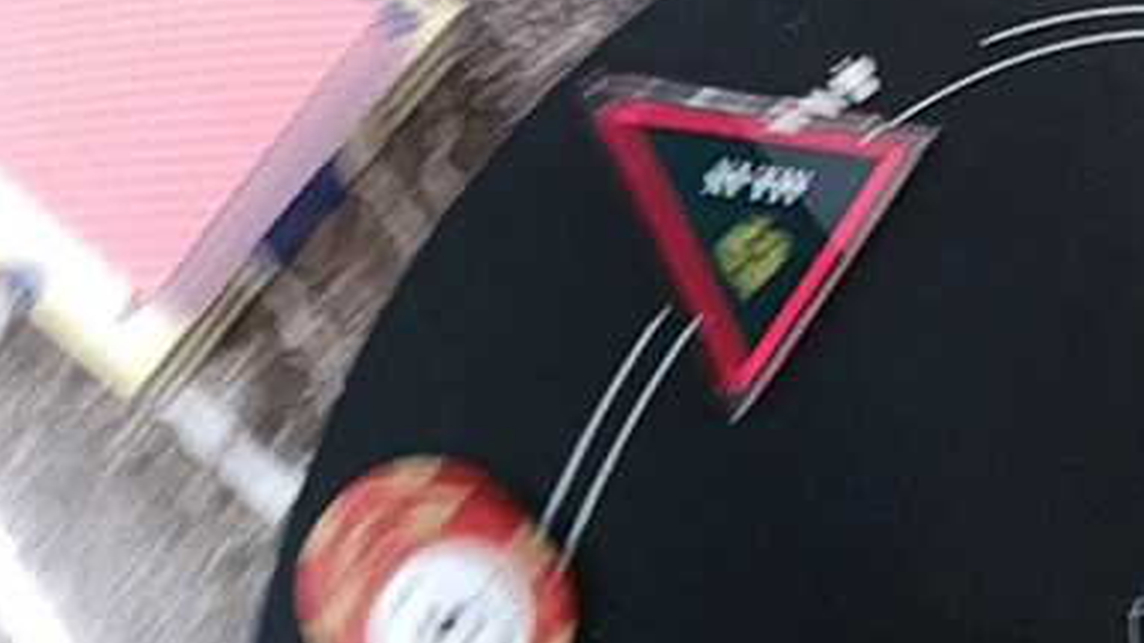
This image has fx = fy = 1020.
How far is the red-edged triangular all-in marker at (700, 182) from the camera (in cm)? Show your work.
Real size ≈ 5.6 cm
Endpoints: (596, 112), (838, 276)
Apparent size = √((838 − 596)² + (276 − 112)²) = 292 px
Depth = focal length × real size ÷ apparent size = 1020 × 5.6 ÷ 292 = 19.6 cm
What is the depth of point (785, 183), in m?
0.189
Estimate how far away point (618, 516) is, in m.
0.186
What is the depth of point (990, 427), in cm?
19.0
